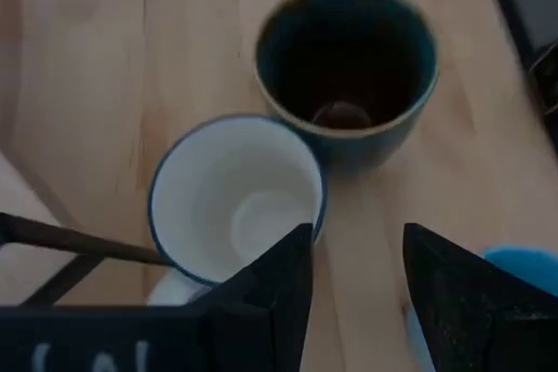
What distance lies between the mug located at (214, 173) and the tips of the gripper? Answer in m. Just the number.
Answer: 0.110
